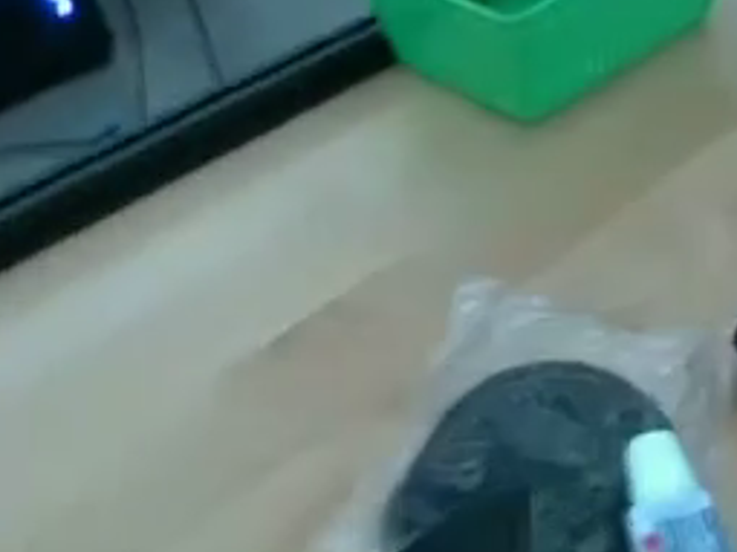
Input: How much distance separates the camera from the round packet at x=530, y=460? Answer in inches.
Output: 9.9in.
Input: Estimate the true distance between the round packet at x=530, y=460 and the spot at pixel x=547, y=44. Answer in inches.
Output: 7.3in.
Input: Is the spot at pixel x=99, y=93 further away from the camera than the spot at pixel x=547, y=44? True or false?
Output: True.
